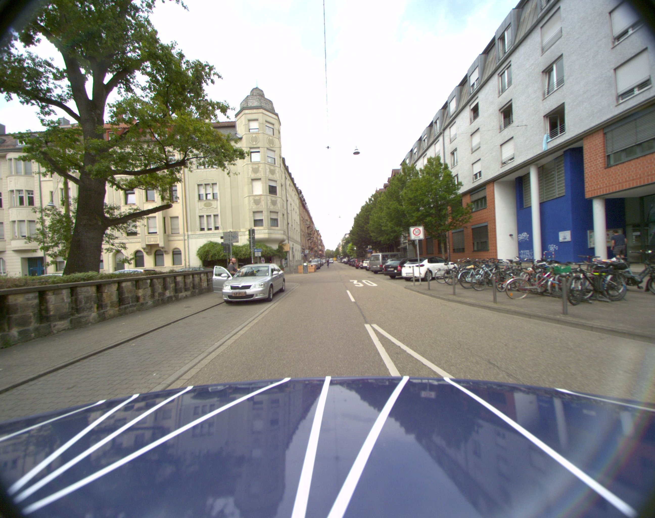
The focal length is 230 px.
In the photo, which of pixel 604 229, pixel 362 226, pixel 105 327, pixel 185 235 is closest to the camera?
pixel 105 327

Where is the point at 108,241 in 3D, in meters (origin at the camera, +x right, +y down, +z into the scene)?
(-11.60, -1.04, 12.09)

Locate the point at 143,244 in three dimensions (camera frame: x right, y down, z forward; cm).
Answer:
(-2075, -190, 2577)

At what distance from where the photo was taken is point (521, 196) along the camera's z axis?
18.0m

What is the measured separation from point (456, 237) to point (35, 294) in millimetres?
29062

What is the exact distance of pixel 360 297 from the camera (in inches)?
378

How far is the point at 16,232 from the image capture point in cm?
2634

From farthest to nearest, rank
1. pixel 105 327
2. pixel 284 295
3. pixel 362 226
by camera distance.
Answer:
pixel 362 226
pixel 284 295
pixel 105 327

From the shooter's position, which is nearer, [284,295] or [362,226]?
[284,295]

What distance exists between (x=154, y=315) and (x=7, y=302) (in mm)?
3125

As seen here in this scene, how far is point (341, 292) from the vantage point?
11.0m

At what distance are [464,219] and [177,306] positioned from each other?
838 inches

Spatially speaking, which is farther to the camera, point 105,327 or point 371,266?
point 371,266

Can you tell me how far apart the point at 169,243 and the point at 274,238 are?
1213 centimetres

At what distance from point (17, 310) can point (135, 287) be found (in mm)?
2819

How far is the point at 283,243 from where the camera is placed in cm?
2971

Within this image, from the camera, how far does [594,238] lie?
1215cm

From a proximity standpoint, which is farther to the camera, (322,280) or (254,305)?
(322,280)

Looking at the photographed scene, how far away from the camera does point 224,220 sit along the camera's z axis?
2638 cm

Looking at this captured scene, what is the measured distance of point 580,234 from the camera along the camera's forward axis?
13340 mm

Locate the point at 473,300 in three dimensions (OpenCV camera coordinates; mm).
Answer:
(4764, 1283, 7578)

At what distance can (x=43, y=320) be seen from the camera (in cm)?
496

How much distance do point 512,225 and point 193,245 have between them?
31.7 meters
